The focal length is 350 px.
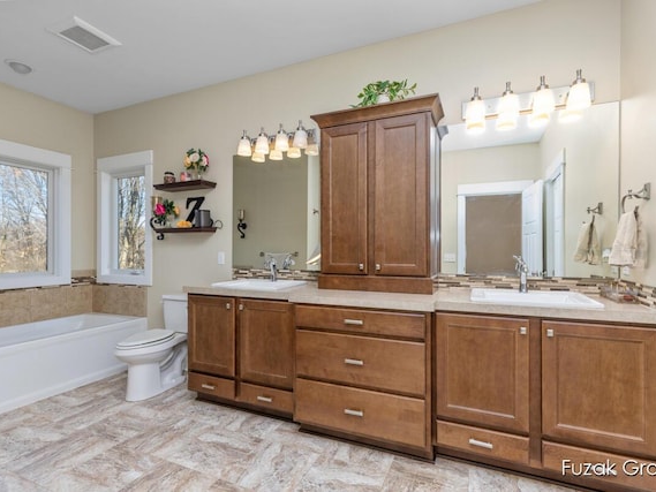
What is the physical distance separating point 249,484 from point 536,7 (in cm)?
315

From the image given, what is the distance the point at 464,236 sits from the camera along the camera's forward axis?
233 centimetres

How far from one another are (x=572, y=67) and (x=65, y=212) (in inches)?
177

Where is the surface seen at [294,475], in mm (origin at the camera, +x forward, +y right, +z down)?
(1786, -169, 1161)

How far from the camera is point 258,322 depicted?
234 cm

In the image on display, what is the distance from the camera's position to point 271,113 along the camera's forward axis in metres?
2.99

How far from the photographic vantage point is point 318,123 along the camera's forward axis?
2.40 m

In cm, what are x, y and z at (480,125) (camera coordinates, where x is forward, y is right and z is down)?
(227, 98, -78)

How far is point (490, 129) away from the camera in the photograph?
229cm

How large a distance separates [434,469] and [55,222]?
4065mm

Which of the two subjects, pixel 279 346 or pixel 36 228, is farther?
pixel 36 228

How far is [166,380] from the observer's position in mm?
2929

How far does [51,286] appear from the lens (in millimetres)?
3531

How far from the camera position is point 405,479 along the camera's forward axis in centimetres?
174

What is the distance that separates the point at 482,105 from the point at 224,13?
5.74ft

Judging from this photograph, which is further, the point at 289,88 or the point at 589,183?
the point at 289,88

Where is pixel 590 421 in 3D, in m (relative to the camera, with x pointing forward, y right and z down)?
(1.59, 1.18, 0.79)

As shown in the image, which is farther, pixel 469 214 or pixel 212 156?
pixel 212 156

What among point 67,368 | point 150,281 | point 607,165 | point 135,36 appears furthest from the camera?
point 150,281

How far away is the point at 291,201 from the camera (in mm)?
2842

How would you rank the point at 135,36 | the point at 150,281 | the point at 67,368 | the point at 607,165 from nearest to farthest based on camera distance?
the point at 607,165 → the point at 135,36 → the point at 67,368 → the point at 150,281

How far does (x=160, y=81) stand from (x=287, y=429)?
10.1 feet

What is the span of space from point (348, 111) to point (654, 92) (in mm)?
1543
